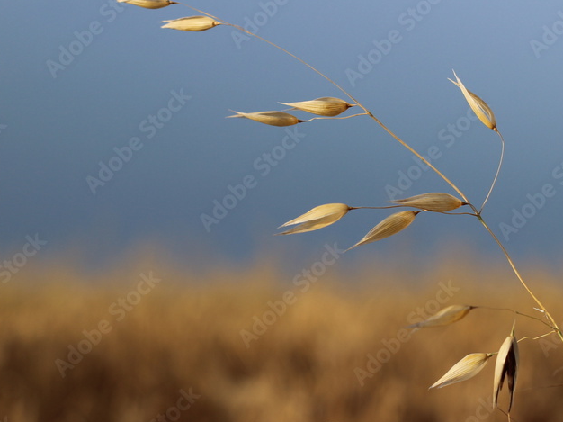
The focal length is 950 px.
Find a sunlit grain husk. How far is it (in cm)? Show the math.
Position in the image: (506, 370)
Edge pixels: (507, 411), (512, 333)
Span in pixels = √((512 - 507)² + (411 - 333)²) = 78 px
Physical span ≈ 2.3 cm
Depth = focal length · physical span / span in pixels = 950 · 2.3 / 78 = 28.0 cm
